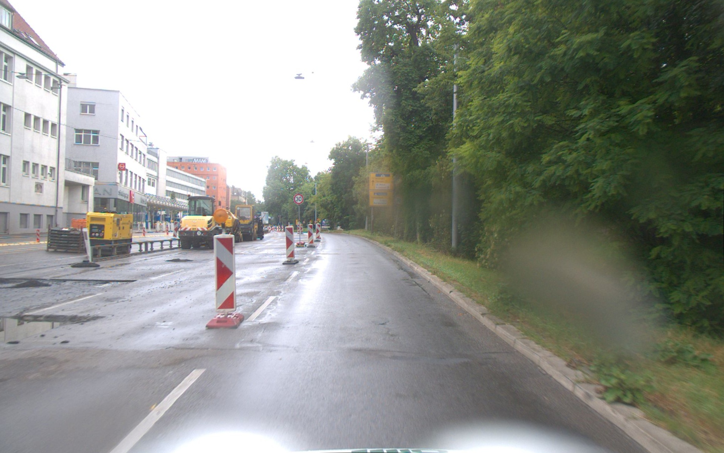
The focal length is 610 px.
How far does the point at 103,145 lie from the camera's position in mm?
76525

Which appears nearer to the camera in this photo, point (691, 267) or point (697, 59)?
point (691, 267)

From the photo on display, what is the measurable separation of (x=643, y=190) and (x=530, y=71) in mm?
2901

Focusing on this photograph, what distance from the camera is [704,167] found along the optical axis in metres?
10.6

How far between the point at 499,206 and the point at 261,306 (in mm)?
4648

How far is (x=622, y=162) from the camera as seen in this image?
9.78 metres

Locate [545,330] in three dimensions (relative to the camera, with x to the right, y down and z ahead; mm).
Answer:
(2236, 1287, 7669)

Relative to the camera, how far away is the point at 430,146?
47856 millimetres

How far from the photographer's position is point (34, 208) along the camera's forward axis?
51.4 metres

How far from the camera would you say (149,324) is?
335 inches

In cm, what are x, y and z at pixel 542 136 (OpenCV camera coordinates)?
(403, -190, 1405)

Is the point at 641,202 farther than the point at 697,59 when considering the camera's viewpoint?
No

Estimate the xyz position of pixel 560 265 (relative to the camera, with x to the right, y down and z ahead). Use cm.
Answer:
(602, 127, 1906)

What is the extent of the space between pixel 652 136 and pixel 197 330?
28.0 ft

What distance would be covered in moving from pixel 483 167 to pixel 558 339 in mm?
5652

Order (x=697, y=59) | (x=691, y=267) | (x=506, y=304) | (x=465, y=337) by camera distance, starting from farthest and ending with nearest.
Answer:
1. (x=697, y=59)
2. (x=691, y=267)
3. (x=506, y=304)
4. (x=465, y=337)

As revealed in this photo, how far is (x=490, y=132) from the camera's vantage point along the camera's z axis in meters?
12.4

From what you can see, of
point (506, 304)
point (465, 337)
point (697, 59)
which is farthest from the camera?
point (697, 59)

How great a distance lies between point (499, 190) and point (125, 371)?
7.48 metres

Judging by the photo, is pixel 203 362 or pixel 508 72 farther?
pixel 508 72

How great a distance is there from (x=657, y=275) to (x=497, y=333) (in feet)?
14.7

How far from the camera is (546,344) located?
693cm

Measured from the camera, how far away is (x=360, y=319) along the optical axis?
922 centimetres
